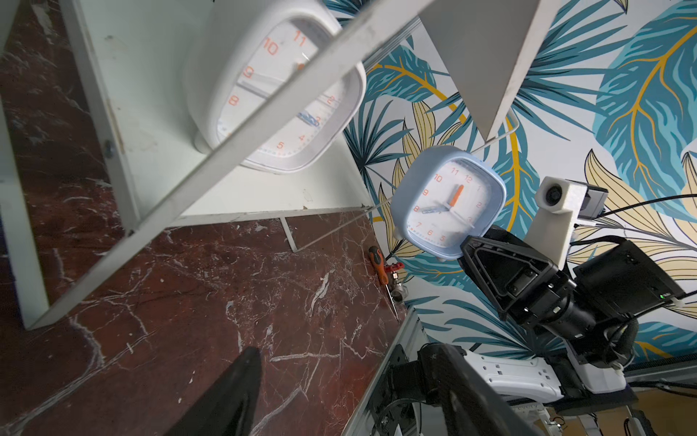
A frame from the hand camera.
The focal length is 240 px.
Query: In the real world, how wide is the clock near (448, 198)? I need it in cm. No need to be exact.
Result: ~9 centimetres
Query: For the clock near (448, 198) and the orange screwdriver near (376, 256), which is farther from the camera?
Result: The orange screwdriver
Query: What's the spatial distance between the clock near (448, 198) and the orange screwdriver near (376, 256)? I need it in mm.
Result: ~444 millimetres
